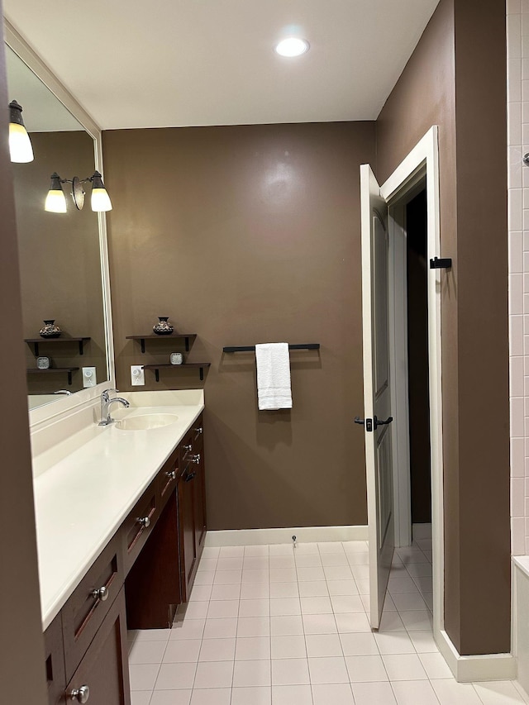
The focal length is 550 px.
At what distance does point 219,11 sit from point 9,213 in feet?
5.55

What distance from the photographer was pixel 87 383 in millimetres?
2873

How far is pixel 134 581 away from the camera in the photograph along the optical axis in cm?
245

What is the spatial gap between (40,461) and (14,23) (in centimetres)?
166

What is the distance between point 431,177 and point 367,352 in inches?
30.0

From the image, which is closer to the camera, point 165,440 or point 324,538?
point 165,440

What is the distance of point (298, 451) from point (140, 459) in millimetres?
1481

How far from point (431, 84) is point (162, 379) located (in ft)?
6.98

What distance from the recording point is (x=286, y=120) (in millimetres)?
3236

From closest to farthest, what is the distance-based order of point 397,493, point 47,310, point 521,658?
1. point 521,658
2. point 47,310
3. point 397,493

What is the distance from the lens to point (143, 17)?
207 centimetres

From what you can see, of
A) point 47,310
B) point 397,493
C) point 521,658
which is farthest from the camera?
point 397,493

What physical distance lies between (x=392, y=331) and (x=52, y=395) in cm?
188

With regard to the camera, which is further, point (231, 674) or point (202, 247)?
point (202, 247)

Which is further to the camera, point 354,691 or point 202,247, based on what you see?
point 202,247

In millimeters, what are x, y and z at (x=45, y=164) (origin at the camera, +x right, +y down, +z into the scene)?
(-941, -811, 2377)

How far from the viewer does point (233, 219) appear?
3328mm

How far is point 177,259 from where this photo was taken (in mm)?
3334

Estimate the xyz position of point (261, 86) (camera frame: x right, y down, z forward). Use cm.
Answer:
(-1, -132, 273)

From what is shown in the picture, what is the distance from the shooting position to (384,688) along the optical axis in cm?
206

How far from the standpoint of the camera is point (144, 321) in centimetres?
336

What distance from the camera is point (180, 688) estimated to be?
2.09 meters

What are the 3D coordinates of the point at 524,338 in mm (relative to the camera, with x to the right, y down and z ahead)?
(937, -51, 1990)
